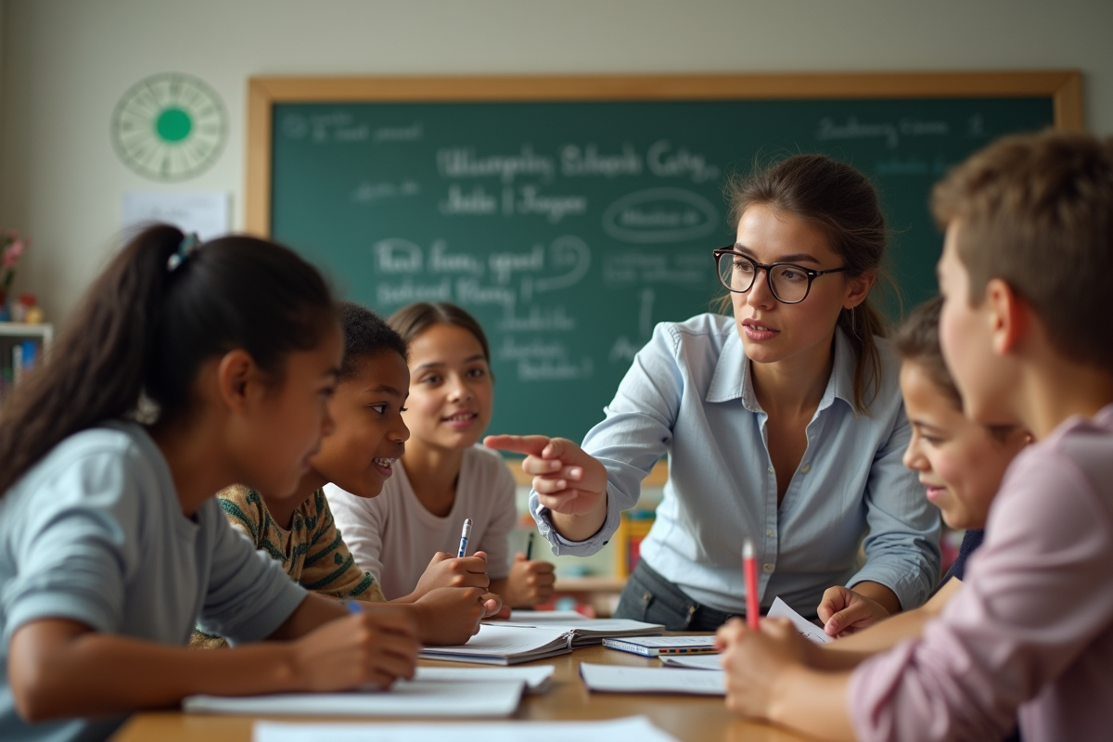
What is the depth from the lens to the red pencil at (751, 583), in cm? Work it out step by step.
Edges: (748, 538), (754, 629)
True span across the line of sight ≈ 9.4 cm
Span in pixels = sqrt((754 - 748)^2 + (629 - 538)^2) = 91 px
Focal length ≈ 1000 px
Depth = focal length * true span / span in pixels = 1000 * 9.4 / 91 = 103.3 cm
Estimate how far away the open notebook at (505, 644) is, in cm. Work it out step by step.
Edges: (420, 655), (572, 635)
True span across the line of sight ≈ 21.3 cm
Span in pixels = sqrt((572 - 420)^2 + (655 - 635)^2) = 153 px
Depth = focal length * true span / span in pixels = 1000 * 21.3 / 153 = 139.2 cm
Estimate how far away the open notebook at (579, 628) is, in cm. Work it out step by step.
Edges: (510, 613), (662, 632)
True span across the line of sight ≈ 25.7 cm
Span in pixels = sqrt((662 - 510)^2 + (632 - 613)^2) = 153 px
Depth = focal length * true span / span in pixels = 1000 * 25.7 / 153 = 168.0 cm
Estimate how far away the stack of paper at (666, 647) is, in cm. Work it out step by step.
Edges: (604, 646), (714, 644)
True span across the line of sight ≈ 15.9 cm
Span in pixels = sqrt((714 - 604)^2 + (646 - 644)^2) = 110 px
Depth = focal length * true span / span in pixels = 1000 * 15.9 / 110 = 144.5 cm
